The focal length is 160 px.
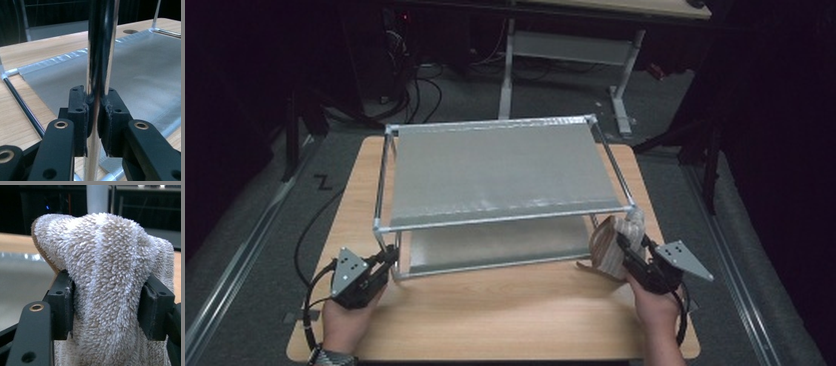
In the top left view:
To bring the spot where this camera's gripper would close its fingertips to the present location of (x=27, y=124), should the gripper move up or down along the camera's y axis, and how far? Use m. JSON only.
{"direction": "down", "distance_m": 0.037}

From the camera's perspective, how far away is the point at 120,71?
1.044 feet

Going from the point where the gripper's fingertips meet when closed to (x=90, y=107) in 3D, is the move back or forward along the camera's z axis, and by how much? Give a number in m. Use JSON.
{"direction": "back", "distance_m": 0.029}

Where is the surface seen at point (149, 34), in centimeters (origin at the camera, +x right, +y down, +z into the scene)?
(17.6, -17.1, 51.4)

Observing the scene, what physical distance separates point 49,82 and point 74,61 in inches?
3.72

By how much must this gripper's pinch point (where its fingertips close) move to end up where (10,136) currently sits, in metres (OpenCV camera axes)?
(-0.096, 0.049, 0.073)

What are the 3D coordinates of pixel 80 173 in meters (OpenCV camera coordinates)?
(-0.010, 0.077, 0.152)

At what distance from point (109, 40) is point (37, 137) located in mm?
157

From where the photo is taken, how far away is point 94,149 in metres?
0.092

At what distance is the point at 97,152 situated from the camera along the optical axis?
94 mm

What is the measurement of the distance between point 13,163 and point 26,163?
1.2 cm

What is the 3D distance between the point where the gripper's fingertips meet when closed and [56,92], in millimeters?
158

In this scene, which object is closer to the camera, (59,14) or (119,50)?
(119,50)

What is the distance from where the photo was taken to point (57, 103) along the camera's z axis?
0.239 m

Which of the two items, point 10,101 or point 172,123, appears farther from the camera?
point 10,101

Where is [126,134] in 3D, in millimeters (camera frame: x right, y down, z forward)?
(16, 20, 76)

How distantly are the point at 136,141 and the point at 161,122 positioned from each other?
168 mm

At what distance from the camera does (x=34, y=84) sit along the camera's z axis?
27.6cm

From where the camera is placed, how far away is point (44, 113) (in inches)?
8.70

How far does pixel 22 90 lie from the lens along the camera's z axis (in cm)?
26.3

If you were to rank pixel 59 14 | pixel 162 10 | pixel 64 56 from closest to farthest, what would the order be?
1. pixel 64 56
2. pixel 162 10
3. pixel 59 14

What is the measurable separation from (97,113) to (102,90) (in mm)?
13

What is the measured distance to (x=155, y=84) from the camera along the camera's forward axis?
285 millimetres

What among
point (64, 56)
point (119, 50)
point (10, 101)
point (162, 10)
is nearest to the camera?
point (10, 101)

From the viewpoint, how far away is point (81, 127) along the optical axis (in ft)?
0.261

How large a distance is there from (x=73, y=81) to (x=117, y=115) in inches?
8.48
